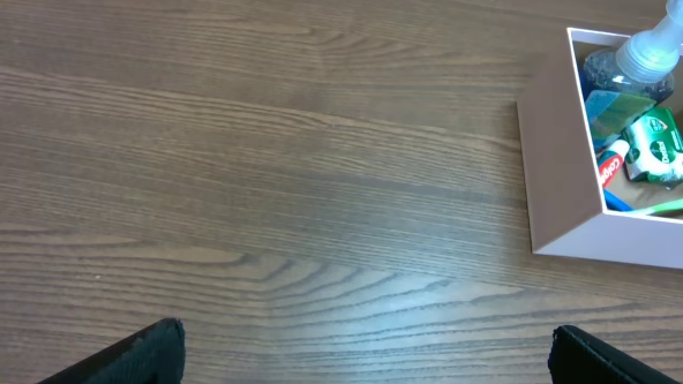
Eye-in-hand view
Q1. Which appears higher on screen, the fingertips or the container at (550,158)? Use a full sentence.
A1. In the picture, the container at (550,158) appears higher than the fingertips.

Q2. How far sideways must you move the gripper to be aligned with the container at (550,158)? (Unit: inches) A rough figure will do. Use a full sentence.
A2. To line the gripper up with the container at (550,158), it needs to move 6 inches right.

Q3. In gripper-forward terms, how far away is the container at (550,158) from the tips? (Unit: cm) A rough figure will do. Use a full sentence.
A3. The axial distance from the jaws to the container at (550,158) is 25 centimeters.

